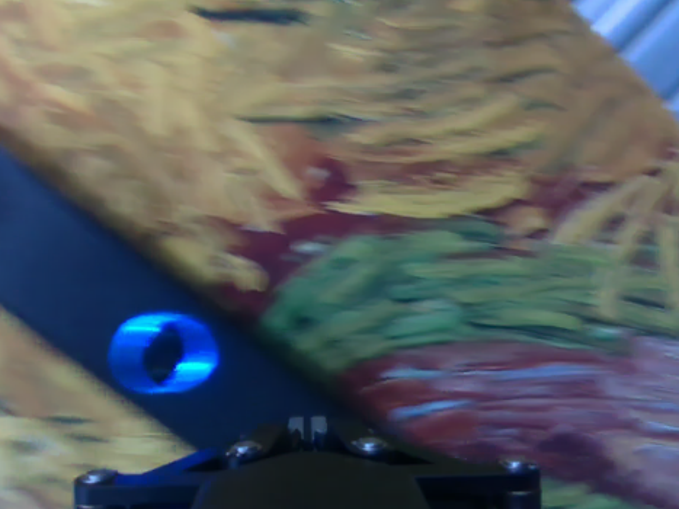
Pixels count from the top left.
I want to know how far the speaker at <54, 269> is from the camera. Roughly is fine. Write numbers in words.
twenty-nine centimetres
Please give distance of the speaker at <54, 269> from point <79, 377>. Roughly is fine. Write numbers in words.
eight centimetres
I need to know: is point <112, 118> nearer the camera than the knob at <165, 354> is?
nope
